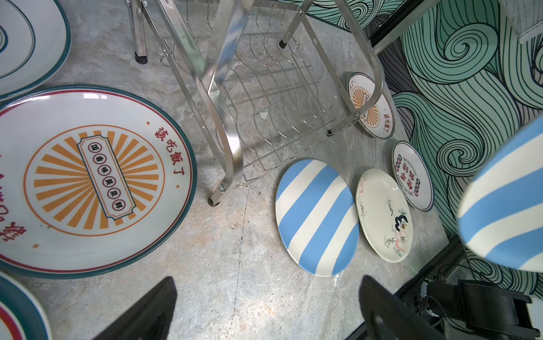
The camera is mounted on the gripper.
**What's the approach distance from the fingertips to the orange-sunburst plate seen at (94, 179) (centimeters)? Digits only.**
13.6

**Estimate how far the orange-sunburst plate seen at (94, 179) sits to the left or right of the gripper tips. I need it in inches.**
left by 7.8

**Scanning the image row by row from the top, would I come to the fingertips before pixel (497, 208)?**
no

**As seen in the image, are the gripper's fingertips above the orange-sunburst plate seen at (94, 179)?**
no

